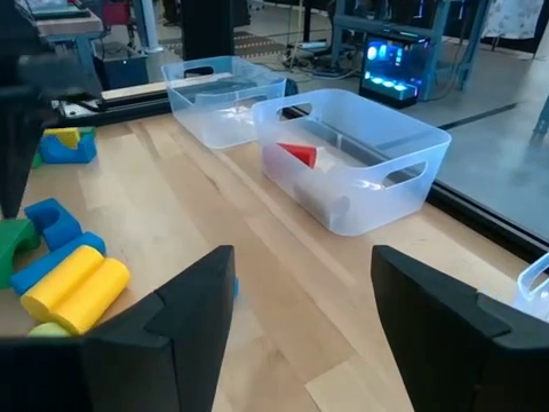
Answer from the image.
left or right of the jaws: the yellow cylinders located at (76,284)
left
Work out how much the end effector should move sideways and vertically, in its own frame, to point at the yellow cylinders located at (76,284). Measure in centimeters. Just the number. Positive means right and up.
(-15.9, -10.3)
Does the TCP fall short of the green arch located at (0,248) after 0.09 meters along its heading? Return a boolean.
True
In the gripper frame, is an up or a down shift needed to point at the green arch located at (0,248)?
down
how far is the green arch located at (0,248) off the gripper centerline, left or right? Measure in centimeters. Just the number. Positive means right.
-23.8
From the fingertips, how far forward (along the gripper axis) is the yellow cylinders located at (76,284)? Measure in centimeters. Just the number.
15.1
